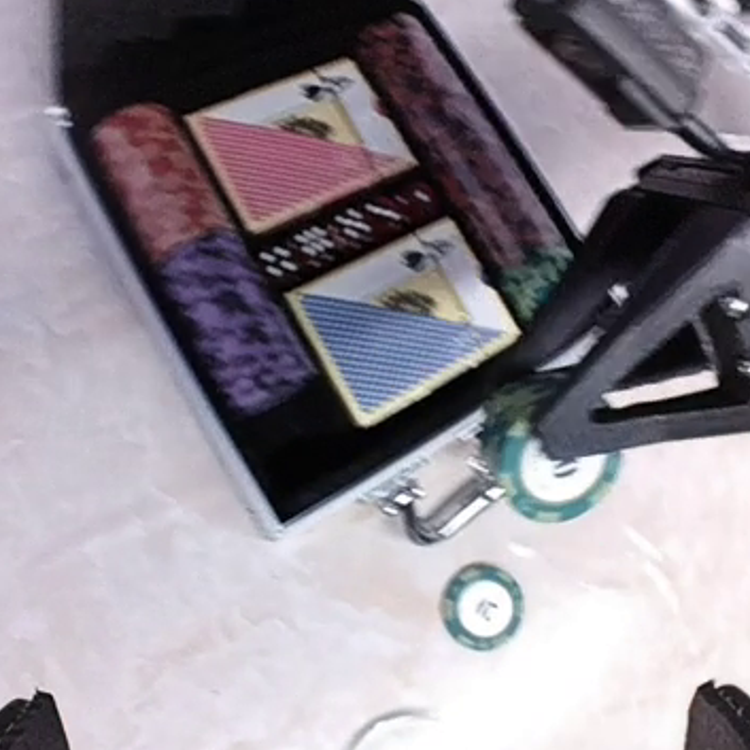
Q: Suppose you drive the end effector forward by 20 in. Would you still come up short of the thin green chip located at (481, 600)? Reply YES or NO.
A: NO
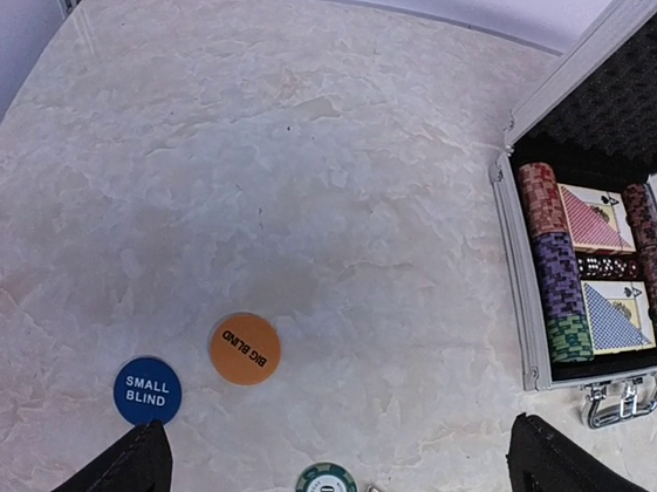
Q: Suppose you drive the end effector forward by 2 in. Would you still come up short of the thin green chip located at (324, 489)? Reply YES or NO.
A: YES
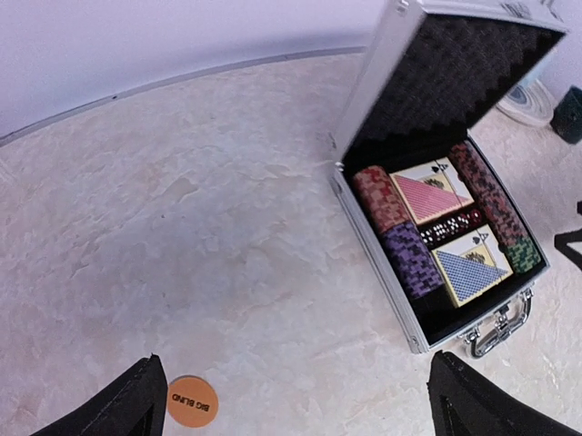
Q: Suppose you drive the end effector forward by 7 in. Would you still come up short of the briefcase handle located at (506, 326)? Reply YES or NO.
A: NO
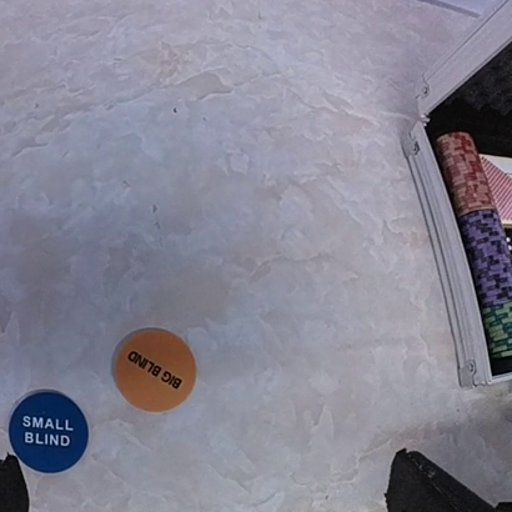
Q: Suppose you drive the end effector forward by 2.5 in. Would you still come up short of the orange disc located at (155, 364)? Reply YES or NO.
A: YES
